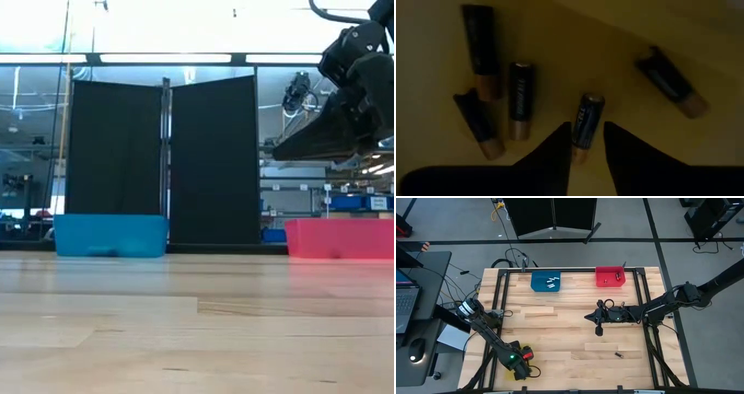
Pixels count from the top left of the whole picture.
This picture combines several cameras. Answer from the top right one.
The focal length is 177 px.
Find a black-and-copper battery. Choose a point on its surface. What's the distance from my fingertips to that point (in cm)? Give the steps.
Where the fingertips would meet: at (587, 130), depth ≈ 11.0 cm
Black-and-copper battery: at (585, 126), depth ≈ 10.7 cm
Forward = object depth - fingertip depth = 10.7 - 11.0 = -0.3 cm
Right of the fingertips ≈ -0.1 cm
Down from the fingertips ≈ -0.3 cm
Total distance = √(forward² + right² + down²) = √((-0.3)² + (-0.1)² + (-0.3)²) = 0.4 cm
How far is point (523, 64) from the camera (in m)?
0.09
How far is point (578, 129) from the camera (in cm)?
10.9
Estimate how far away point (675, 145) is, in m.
0.12
